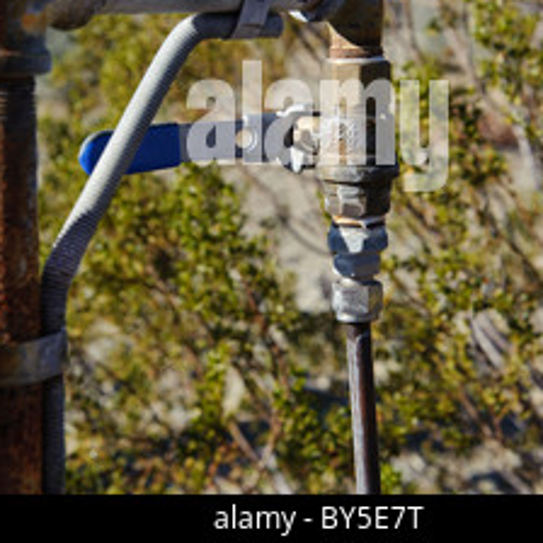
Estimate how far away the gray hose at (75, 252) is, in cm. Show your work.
Edges: (222, 14), (47, 490)
Actual size ≈ 18.0 cm
Size in the image = √((222 − 47)² + (490 − 14)²) = 507 px
Focal length ≈ 3650 px
Depth = focal length × actual size ÷ size in the image = 3650 × 18.0 ÷ 507 = 129.6 cm
